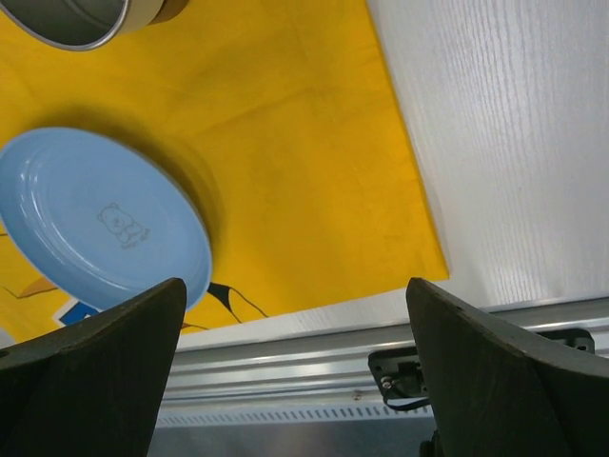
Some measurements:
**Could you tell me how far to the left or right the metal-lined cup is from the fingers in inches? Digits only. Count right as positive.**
-4.7

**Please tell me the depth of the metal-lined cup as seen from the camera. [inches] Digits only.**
7.6

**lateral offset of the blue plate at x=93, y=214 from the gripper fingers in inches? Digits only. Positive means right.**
-7.4

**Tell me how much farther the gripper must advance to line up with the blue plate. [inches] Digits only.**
5.9

